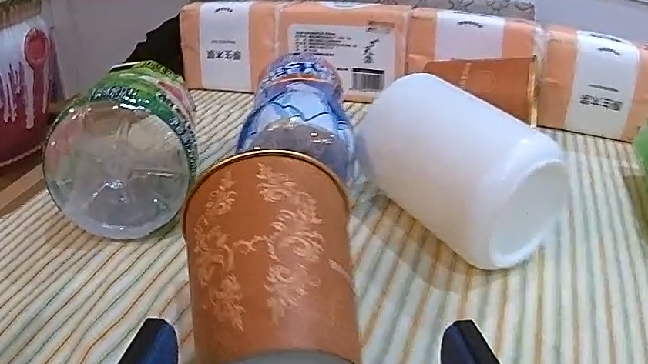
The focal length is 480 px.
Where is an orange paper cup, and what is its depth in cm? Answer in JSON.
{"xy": [271, 277], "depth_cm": 14.5}
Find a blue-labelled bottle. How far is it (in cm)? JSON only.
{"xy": [298, 108], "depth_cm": 24.0}
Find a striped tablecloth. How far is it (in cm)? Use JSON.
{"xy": [575, 362], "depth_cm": 17.2}
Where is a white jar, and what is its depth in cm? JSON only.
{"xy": [468, 177], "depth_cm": 19.7}
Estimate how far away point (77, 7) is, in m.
2.142
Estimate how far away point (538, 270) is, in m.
0.222
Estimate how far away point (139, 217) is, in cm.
24.7
